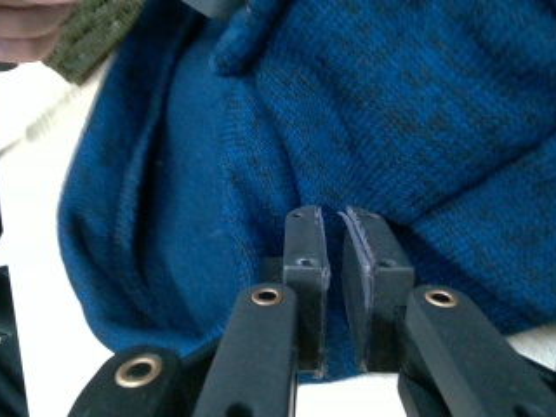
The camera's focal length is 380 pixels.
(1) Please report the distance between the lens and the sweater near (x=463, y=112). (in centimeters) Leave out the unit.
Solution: 11.1
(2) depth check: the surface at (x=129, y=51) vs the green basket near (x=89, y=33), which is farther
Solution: green basket near (x=89, y=33)
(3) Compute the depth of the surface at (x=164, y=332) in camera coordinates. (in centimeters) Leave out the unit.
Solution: 14.2
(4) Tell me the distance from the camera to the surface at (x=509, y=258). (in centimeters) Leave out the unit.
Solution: 8.6
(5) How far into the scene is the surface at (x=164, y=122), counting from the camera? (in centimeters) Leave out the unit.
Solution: 19.7
